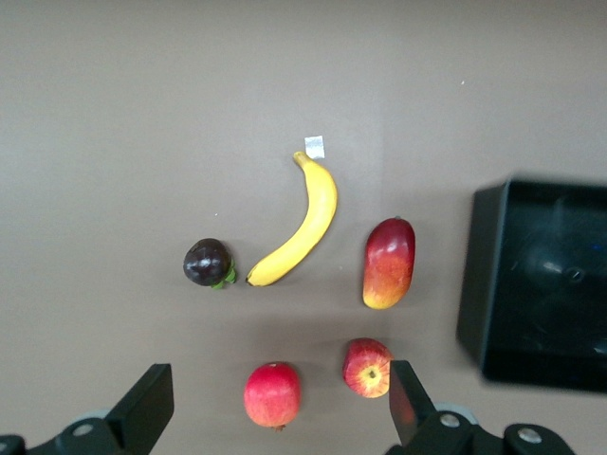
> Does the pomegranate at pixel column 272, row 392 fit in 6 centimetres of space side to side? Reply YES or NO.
NO
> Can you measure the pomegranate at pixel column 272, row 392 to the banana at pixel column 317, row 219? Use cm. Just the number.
22.8
